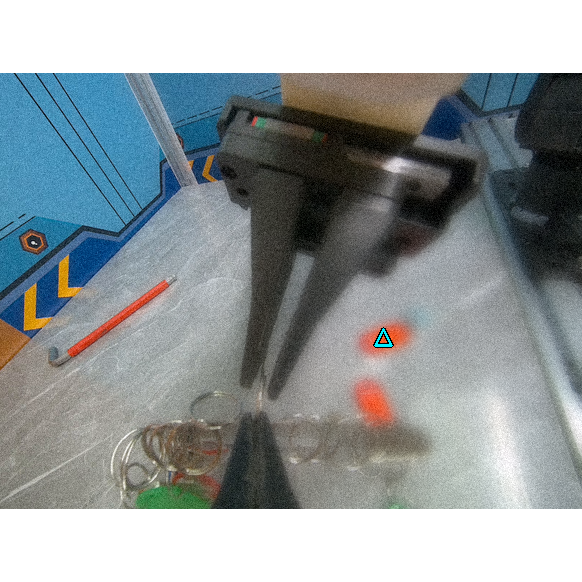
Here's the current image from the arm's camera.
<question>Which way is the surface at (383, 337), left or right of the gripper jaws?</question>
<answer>right</answer>
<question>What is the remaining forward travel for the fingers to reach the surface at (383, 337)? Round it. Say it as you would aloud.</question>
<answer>fourteen centimetres</answer>
